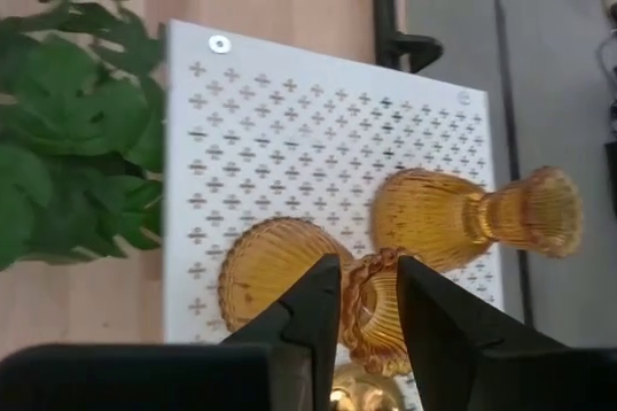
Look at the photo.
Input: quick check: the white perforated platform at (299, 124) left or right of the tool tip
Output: left
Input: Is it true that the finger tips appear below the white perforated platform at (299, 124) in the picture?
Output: yes
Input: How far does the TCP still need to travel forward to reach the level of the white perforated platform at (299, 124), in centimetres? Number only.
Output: 10.7
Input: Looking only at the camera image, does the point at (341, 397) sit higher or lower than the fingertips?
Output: lower
